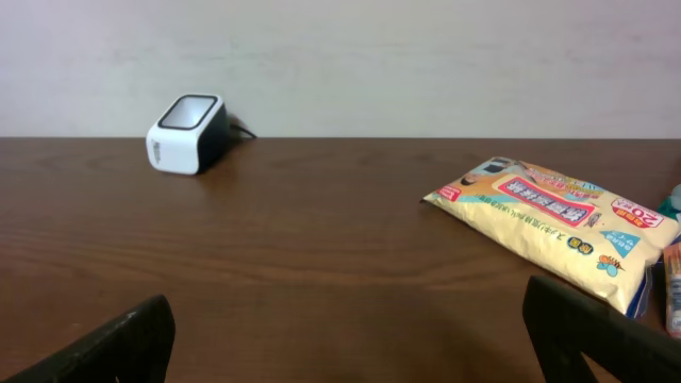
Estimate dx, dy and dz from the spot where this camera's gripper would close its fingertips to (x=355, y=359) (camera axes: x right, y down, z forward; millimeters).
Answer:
(14, 93, 166)

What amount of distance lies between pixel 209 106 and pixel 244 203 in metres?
0.181

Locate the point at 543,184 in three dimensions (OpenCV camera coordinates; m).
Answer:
(0.228, -0.006, 0.381)

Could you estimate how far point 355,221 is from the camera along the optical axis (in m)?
0.407

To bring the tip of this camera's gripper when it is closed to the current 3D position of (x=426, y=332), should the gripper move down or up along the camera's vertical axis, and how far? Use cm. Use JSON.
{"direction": "down", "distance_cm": 8.1}

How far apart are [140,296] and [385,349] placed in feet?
0.743

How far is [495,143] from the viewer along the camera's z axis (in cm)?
58.4

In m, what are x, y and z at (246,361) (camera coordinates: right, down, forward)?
(-0.069, 0.130, 0.261)

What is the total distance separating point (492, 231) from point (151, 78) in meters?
0.580

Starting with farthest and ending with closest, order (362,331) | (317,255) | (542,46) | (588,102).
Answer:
(588,102) > (542,46) > (317,255) > (362,331)

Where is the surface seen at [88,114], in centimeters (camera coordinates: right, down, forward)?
(-45.9, -14.0, 63.2)

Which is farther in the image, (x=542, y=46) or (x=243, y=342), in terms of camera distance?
(x=542, y=46)

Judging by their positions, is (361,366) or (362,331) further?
(362,331)

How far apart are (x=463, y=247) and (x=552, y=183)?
0.128m

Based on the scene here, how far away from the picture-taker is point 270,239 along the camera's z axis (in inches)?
15.05

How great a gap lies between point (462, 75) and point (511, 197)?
0.853ft

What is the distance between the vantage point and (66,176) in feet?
1.710

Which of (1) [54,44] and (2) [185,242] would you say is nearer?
(2) [185,242]

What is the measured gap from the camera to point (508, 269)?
1.102ft

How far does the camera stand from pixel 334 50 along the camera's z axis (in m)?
0.539

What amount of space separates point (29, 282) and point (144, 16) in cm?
41.6

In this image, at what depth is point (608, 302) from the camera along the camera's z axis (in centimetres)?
28.1

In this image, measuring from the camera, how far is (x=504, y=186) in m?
0.377

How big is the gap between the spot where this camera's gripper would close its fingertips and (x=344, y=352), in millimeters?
193

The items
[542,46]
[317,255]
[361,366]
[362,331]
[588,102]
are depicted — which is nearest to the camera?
[361,366]

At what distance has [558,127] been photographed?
57.1 cm

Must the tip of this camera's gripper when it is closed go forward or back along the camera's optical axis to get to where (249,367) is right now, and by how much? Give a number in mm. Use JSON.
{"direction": "forward", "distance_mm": 162}
